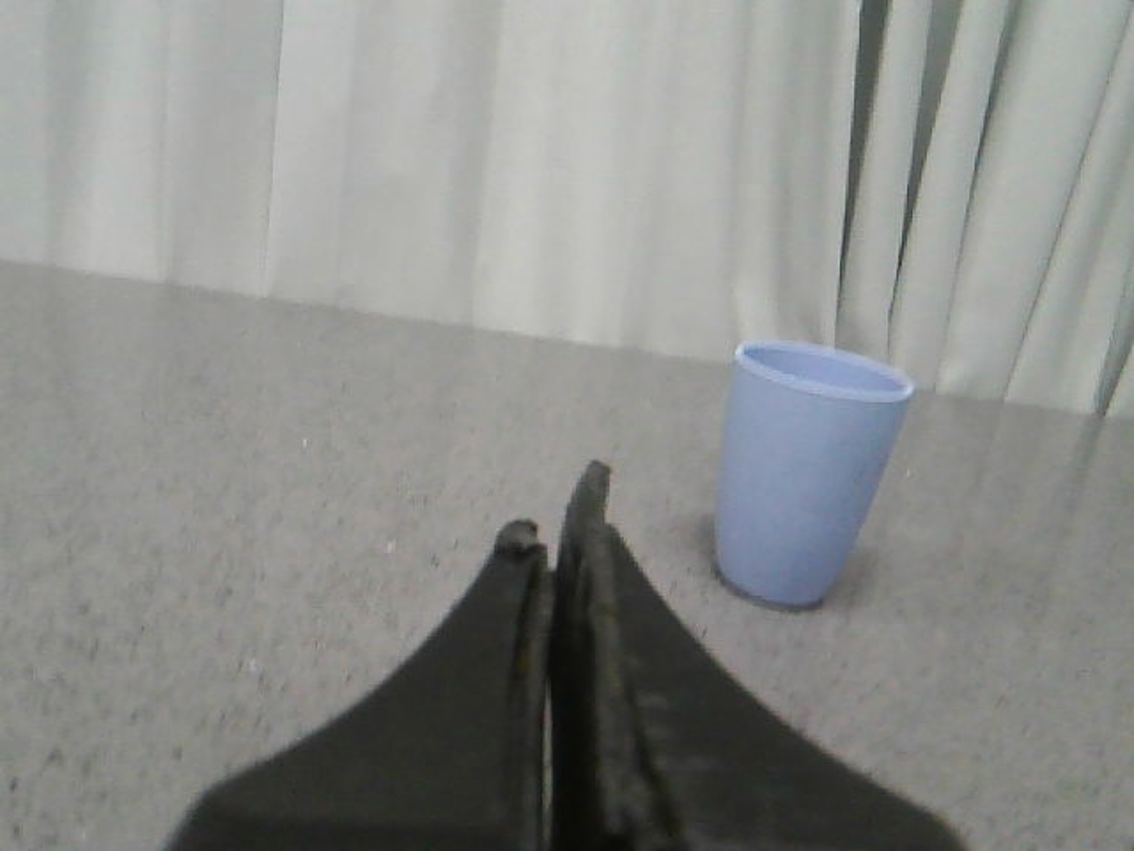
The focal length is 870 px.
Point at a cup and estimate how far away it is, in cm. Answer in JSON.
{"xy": [812, 417], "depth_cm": 36.5}
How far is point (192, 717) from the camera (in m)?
0.278
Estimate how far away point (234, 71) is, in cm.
70.9
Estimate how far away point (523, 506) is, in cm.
46.3
